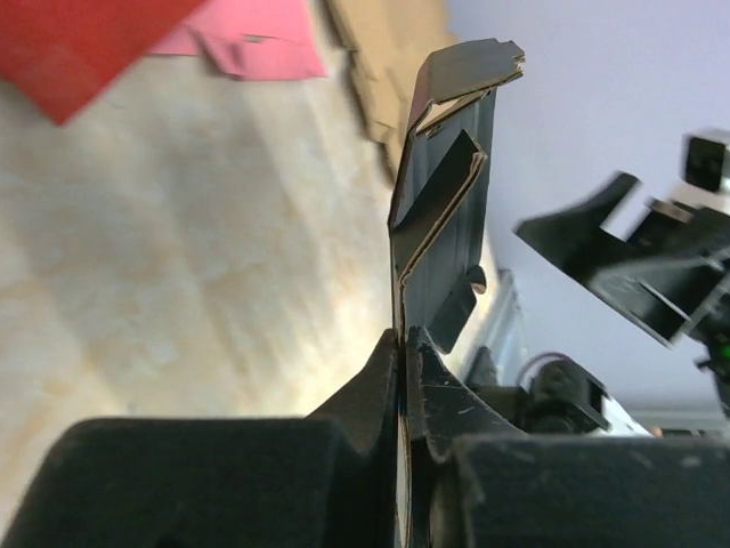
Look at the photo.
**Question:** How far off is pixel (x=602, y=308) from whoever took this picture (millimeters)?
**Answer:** 790mm

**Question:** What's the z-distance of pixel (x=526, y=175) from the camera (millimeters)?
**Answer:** 740mm

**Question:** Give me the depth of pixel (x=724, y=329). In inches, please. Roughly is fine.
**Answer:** 15in

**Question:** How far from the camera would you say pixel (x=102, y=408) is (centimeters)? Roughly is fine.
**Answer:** 22cm

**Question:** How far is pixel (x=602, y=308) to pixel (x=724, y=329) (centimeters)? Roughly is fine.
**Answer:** 41cm

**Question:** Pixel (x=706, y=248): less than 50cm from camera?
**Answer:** Yep

